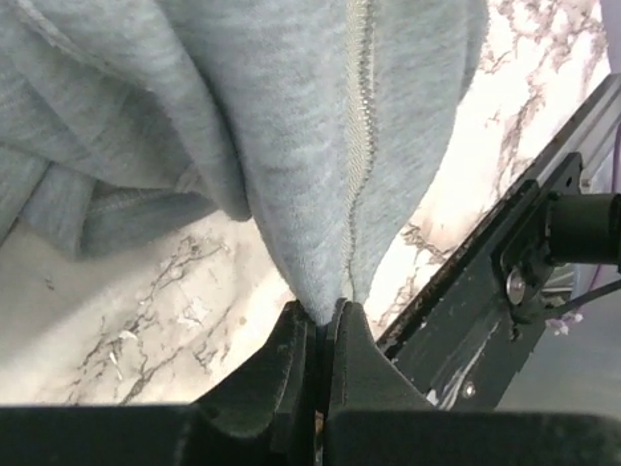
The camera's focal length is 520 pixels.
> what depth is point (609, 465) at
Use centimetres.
~3.0 centimetres
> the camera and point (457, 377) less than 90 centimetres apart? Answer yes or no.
yes
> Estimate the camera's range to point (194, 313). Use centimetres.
~22.7 centimetres
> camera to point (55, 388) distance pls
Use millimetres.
~190 millimetres
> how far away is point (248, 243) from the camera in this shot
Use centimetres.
~24.6 centimetres
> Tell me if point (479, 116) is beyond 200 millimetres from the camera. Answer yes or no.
yes
